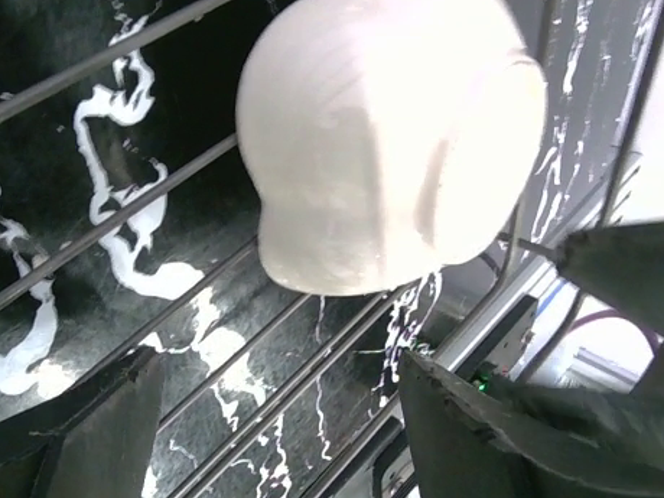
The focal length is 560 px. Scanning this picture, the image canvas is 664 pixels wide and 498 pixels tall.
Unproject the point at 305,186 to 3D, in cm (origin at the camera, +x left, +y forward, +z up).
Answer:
(0.6, 13.1, 1.4)

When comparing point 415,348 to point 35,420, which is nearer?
point 35,420

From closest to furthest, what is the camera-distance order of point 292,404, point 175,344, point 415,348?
point 175,344 → point 292,404 → point 415,348

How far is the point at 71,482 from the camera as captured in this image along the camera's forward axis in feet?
0.263

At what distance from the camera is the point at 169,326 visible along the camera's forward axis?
0.169m

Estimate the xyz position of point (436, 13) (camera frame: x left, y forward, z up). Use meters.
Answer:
(-0.023, 0.128, 0.051)

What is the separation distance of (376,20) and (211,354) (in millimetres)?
119

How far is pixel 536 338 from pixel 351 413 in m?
0.277

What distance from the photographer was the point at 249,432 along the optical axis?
22.4 cm

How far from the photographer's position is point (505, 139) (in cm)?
14.1

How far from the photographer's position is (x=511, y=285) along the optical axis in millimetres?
415

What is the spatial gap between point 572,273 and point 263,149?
0.091 m

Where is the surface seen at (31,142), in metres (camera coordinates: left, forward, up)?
(0.064, 0.116, 0.023)

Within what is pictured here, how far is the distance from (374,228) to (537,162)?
0.253m

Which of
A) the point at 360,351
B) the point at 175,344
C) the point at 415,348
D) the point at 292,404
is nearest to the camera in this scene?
the point at 175,344

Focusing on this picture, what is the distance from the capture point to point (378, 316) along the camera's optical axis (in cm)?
26.9

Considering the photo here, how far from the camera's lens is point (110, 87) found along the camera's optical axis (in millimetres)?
126

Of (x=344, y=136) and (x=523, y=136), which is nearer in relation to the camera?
(x=344, y=136)

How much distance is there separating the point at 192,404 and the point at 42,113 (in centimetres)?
11.4

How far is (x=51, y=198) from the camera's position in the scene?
124 mm

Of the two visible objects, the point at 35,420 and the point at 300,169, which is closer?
the point at 35,420

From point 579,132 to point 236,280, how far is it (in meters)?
0.299

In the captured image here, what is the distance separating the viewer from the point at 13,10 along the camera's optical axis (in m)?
0.105
